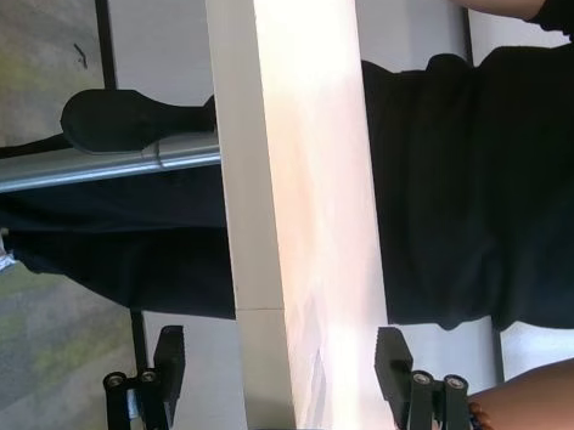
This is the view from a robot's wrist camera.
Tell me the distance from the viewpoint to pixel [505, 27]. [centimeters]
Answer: Roughly 112.7 cm
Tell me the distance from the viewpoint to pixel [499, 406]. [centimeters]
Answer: Roughly 53.0 cm
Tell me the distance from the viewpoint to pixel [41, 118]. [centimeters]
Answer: Roughly 113.5 cm
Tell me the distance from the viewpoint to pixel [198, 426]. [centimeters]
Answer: Roughly 142.4 cm
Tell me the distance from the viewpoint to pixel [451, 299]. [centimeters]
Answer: Roughly 56.3 cm
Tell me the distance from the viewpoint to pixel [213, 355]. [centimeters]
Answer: Roughly 139.2 cm
